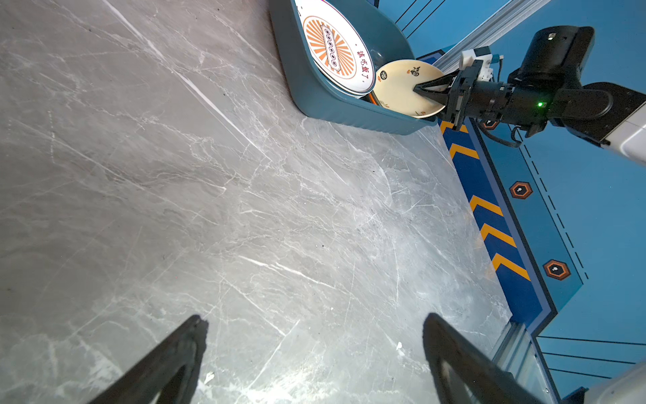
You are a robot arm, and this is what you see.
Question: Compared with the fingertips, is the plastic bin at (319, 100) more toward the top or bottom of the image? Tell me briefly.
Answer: The plastic bin at (319, 100) is nearer the top of the image than the fingertips.

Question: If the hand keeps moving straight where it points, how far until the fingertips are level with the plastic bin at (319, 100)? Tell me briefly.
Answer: About 26.1 centimeters along the axis.

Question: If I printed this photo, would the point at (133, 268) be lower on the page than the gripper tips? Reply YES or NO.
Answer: NO.

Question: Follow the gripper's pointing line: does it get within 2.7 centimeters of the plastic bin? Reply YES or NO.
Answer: NO

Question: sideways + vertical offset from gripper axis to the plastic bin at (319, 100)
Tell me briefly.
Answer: You'd move 1.0 centimeters to the right and 6.2 centimeters up.

